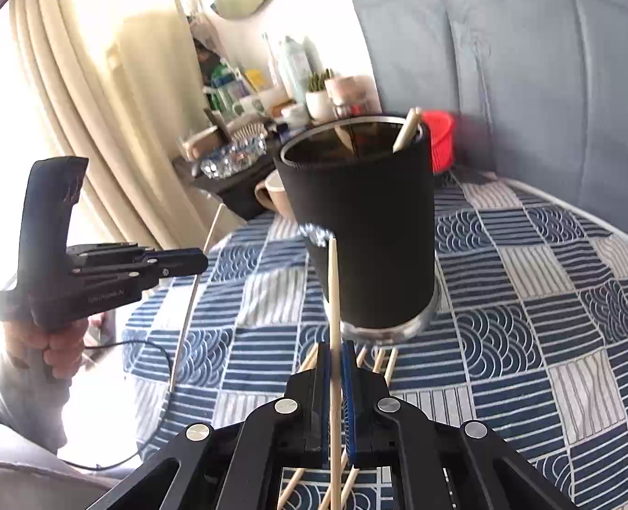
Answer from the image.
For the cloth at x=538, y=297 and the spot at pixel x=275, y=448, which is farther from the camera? the cloth at x=538, y=297
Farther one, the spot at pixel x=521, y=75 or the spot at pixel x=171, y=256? the spot at pixel x=521, y=75
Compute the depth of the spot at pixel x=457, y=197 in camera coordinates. ~35.8 cm
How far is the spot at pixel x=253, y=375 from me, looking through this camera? ~24.4 cm
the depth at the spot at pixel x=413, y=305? ~22.1 cm
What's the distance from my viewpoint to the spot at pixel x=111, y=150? ~67.2 cm
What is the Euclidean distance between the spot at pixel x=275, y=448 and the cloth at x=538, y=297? ~27.4 cm
